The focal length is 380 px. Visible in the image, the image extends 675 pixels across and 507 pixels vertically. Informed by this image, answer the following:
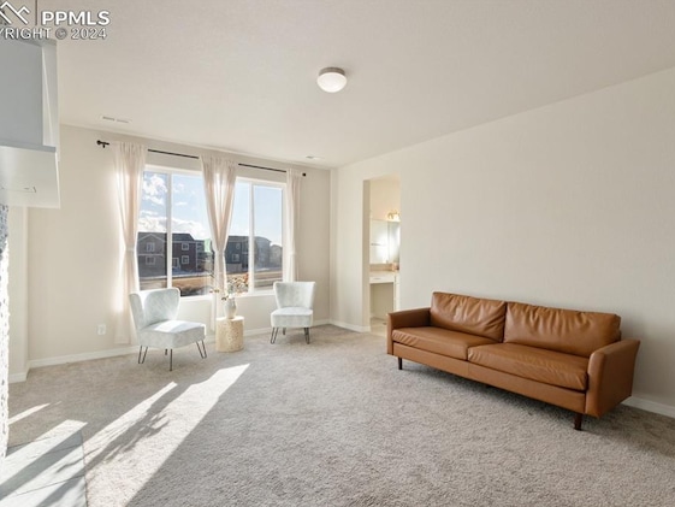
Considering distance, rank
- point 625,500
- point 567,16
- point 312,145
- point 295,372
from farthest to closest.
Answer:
1. point 312,145
2. point 295,372
3. point 567,16
4. point 625,500

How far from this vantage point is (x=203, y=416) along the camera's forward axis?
9.89ft

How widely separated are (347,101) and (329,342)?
10.5 ft

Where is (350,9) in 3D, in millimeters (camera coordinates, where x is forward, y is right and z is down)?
(2292, 81, -1478)

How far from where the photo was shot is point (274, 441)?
8.59ft

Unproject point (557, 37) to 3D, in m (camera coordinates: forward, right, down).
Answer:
(2.56, 1.50, -1.47)

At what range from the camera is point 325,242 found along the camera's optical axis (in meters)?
6.63

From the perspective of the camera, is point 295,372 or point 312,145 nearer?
point 295,372

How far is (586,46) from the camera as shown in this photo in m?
2.66

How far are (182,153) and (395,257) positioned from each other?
418 cm

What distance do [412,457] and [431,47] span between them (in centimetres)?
279

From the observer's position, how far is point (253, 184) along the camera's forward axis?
5.98 meters

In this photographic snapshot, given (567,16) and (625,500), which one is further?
(567,16)

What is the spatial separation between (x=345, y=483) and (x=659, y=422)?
2.54 meters

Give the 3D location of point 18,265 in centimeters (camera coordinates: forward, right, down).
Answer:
(386, -320, 12)

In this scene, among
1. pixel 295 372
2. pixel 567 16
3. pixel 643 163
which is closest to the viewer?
pixel 567 16

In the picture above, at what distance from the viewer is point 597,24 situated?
241 cm

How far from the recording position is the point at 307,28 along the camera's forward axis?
249cm

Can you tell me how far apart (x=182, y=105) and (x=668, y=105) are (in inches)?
169

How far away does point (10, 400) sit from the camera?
3307 millimetres

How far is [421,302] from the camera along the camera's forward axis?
502 cm

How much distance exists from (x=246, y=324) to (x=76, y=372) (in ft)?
7.26
